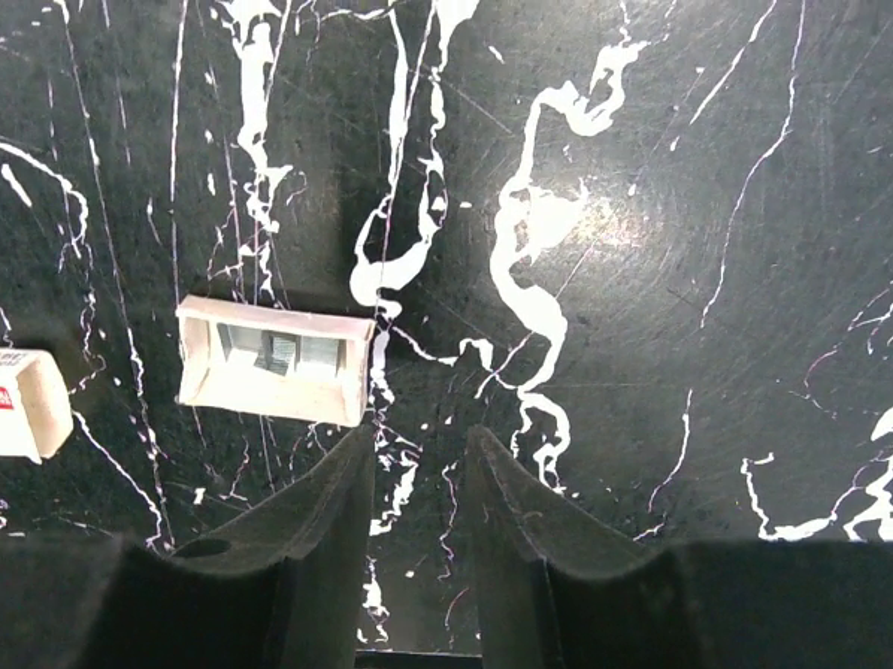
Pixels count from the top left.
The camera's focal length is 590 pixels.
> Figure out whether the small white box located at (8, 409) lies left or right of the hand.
left
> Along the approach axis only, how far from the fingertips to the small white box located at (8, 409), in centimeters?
1.7 cm
